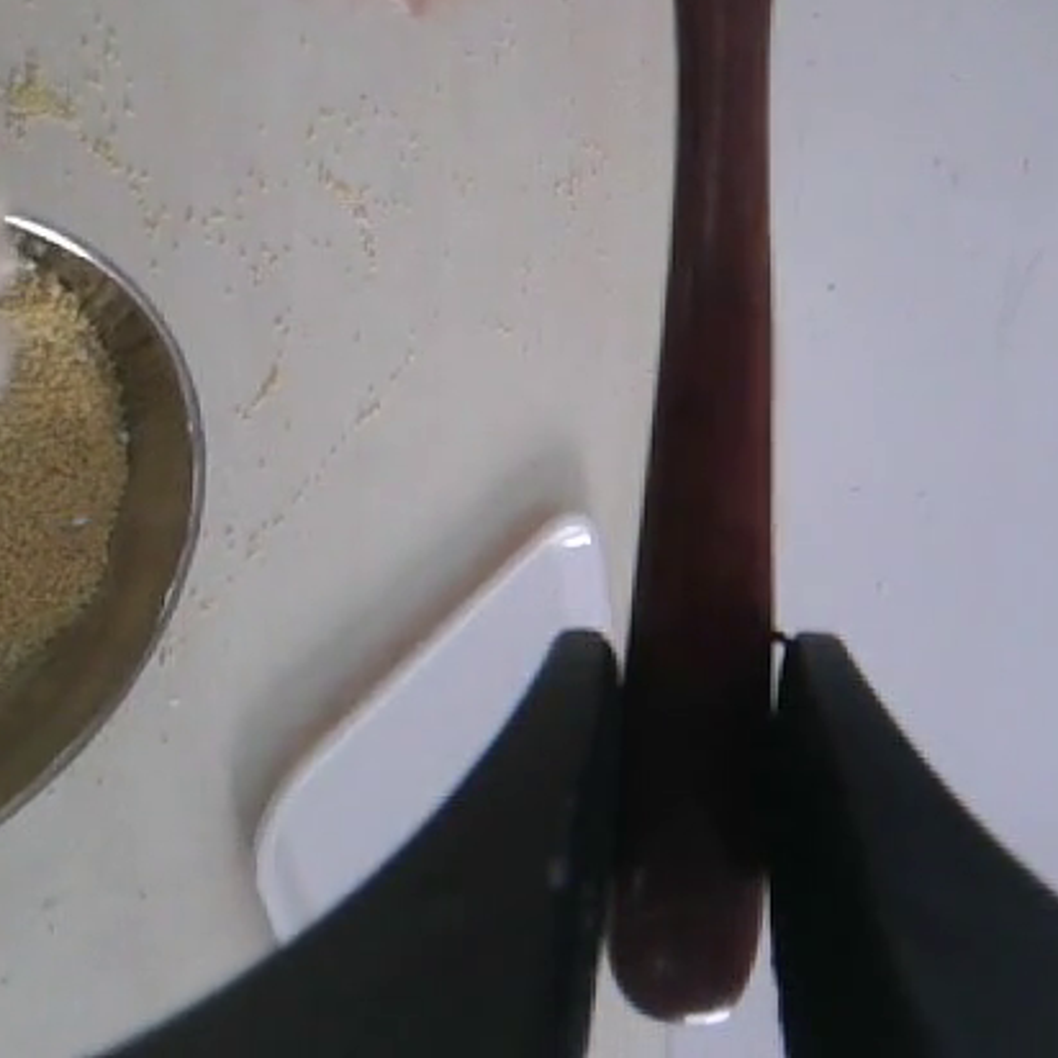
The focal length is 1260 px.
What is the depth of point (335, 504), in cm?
42.5
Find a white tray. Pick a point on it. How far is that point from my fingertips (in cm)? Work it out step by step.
Where the fingertips would meet: pixel (697, 725), depth ≈ 12.0 cm
White tray: pixel (440, 725), depth ≈ 50.6 cm
Forward = object depth − fingertip depth = 50.6 − 12.0 = 38.6 cm
Right of the fingertips ≈ -10.4 cm
Down from the fingertips ≈ 10.2 cm
Straight-line distance = √(forward² + right² + down²) = √(38.6² + (-10.4)² + 10.2²) = 41.3 cm
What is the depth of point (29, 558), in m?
0.284
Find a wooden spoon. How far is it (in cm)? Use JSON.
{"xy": [710, 317], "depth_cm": 11.1}
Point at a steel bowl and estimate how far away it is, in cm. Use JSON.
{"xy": [132, 599], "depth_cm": 29.2}
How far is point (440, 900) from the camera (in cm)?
7.4
